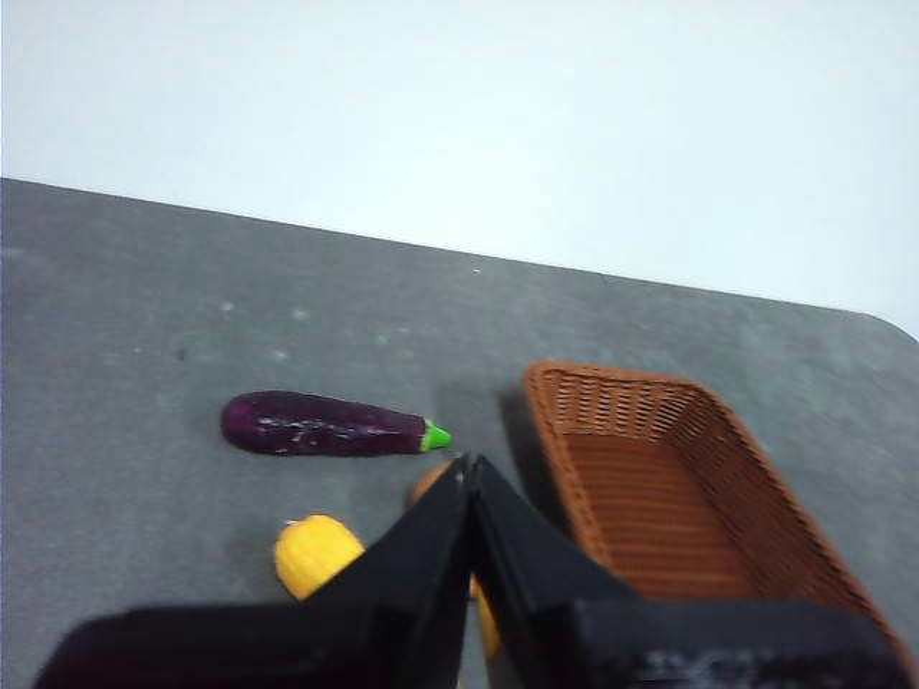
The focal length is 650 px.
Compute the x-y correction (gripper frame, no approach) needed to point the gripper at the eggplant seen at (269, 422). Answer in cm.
left: 13.8 centimeters, down: 13.5 centimeters

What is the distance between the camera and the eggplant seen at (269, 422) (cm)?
44.9 centimeters

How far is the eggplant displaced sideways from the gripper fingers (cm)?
left: 13.8 centimeters

